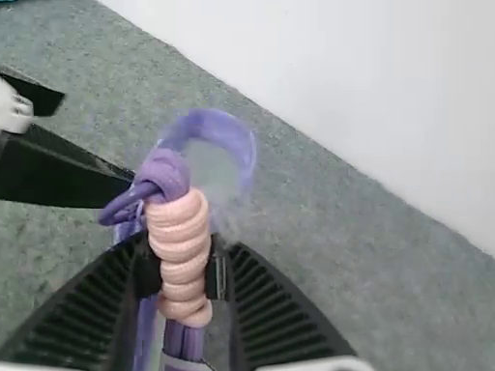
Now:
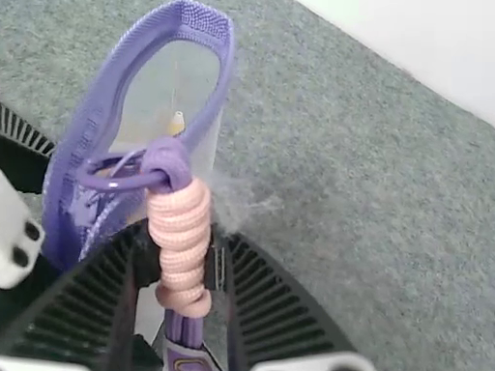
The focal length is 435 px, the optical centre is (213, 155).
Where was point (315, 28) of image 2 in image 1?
[293, 140]
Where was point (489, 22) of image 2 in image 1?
[451, 142]
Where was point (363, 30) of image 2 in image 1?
[337, 144]
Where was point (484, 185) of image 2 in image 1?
[461, 298]
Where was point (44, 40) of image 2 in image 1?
hidden
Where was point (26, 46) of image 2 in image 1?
hidden
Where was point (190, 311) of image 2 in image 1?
moved
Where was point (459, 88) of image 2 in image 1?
[429, 201]
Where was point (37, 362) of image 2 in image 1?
on the gripper
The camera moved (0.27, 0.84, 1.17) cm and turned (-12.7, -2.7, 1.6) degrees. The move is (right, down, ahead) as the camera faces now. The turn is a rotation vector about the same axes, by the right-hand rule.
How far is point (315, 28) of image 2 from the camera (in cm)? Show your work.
Match in image 1: (293, 140)
Lens distortion: small
With the camera's turn undone = (293, 140) rotated by (12.7, 2.7, -1.6) degrees = (316, 38)
Parallax in y = 38 - 28 = 10 px
Pixels from centre = 38 - 155 = -117 px
Depth = (focal length * move down - pixels from centre * move ahead) / parallax = (435 * 0.84 - (-117) * 1.17) / 10 = (365.4 - (-136.89)) / 10 = 502.29 / 10 = 50.2 cm
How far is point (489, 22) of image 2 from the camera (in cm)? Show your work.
Match in image 1: (451, 142)
Lens distortion: small
With the camera's turn undone = (451, 142) rotated by (12.7, 2.7, -1.6) degrees = (485, 34)
Parallax in y = 34 - 22 = 12 px
Pixels from centre = 34 - 155 = -121 px
Depth = (focal length * move down - pixels from centre * move ahead) / parallax = (435 * 0.84 - (-121) * 1.17) / 12 = (365.4 - (-141.57)) / 12 = 506.97 / 12 = 42.2 cm
